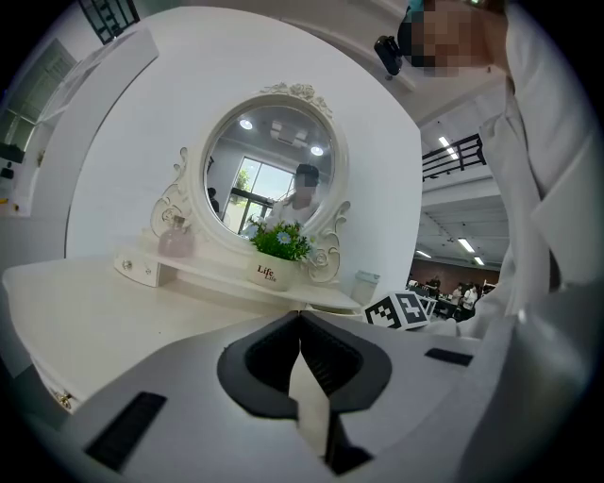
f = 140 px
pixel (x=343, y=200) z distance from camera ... 476mm
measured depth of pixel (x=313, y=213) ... 472mm
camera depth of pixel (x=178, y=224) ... 308mm
